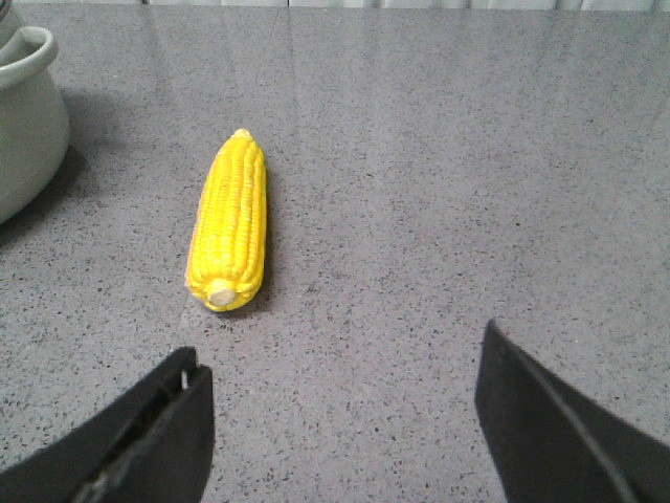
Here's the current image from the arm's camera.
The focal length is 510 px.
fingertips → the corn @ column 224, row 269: 20.5 centimeters
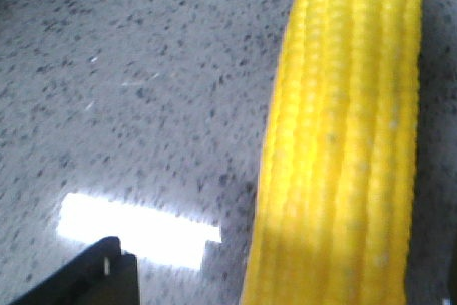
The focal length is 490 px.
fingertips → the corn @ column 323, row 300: 2.7 centimeters
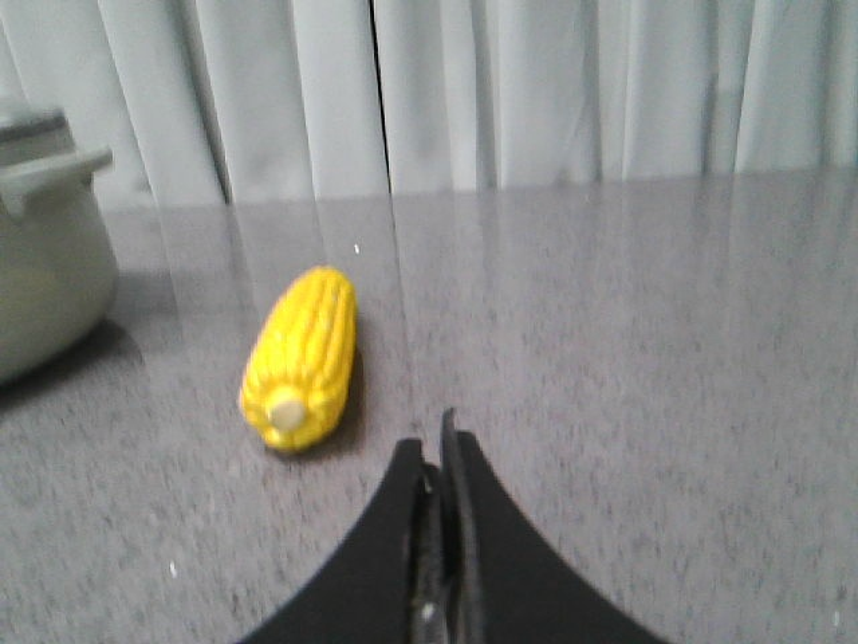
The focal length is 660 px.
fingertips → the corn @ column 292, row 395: 18.1 centimeters
